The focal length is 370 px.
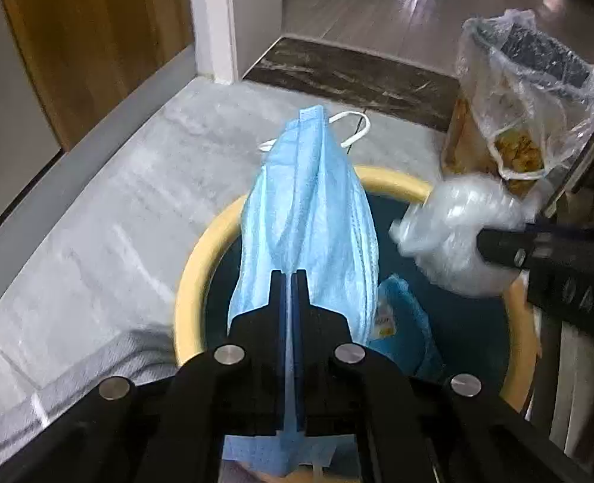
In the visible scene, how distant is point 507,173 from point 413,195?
1.055ft

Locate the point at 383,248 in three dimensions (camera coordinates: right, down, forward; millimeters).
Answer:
(85, 8, 356)

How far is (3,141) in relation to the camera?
0.398 metres

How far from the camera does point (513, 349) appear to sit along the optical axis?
0.227 meters

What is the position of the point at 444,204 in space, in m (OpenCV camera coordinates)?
(0.074, -0.017, 0.173)

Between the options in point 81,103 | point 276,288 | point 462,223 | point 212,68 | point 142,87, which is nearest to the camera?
point 276,288

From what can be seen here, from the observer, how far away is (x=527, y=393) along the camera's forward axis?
0.199 meters

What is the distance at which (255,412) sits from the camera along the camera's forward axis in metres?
0.070

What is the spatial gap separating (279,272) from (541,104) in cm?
46.1

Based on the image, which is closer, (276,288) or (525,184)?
(276,288)

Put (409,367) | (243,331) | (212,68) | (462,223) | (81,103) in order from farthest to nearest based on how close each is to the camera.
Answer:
(212,68) > (81,103) > (409,367) > (462,223) > (243,331)

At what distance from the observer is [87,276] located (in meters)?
0.524

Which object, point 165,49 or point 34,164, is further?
point 165,49

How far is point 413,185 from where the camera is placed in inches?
11.94

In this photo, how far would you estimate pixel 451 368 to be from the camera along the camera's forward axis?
0.318 meters

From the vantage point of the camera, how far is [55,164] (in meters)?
0.522

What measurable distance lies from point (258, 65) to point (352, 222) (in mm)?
855

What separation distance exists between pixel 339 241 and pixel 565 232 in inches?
4.16

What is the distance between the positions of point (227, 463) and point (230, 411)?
180 millimetres

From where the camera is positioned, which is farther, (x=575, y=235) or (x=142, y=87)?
(x=142, y=87)

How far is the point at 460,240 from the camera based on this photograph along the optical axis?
172 mm

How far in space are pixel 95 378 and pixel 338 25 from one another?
117.2 centimetres

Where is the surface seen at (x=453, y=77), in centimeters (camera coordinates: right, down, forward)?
(44.4, -44.3, 88.6)
